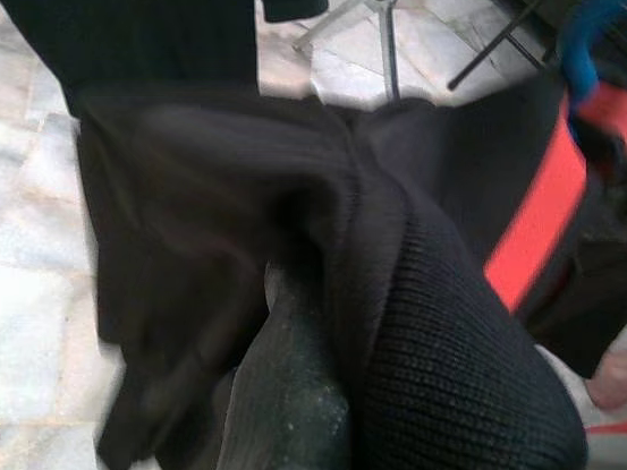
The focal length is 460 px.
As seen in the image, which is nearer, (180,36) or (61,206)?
(180,36)

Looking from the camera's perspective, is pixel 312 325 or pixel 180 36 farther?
pixel 180 36

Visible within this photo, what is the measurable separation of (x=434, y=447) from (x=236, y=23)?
0.531 m

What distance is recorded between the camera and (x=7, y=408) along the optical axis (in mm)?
675

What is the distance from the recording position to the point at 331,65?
120.3 centimetres

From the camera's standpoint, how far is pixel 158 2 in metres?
0.514

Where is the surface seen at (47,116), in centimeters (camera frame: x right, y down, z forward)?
(-55.5, -24.8, 94.0)

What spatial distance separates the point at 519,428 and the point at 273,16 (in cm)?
48.6

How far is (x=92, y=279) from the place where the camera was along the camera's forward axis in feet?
2.623

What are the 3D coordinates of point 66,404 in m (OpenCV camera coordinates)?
(-0.385, 0.265, 0.695)

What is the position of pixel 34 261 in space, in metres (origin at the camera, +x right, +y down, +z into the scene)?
(-0.493, 0.046, 0.793)

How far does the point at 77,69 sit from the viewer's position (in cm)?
67.3

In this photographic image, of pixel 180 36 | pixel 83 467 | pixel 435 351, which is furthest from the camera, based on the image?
pixel 83 467

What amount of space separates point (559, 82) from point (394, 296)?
100 mm

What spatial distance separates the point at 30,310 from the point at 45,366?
10.2 cm

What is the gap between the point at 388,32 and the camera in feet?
3.073

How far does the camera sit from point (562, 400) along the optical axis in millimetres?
68

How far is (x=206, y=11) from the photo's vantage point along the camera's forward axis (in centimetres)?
50.4

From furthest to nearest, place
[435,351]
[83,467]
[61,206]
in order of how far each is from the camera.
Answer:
[61,206] → [83,467] → [435,351]

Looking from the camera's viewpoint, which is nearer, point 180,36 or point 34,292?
point 180,36

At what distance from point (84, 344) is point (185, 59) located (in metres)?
0.491

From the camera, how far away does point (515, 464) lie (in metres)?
0.062

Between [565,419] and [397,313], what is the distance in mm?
34
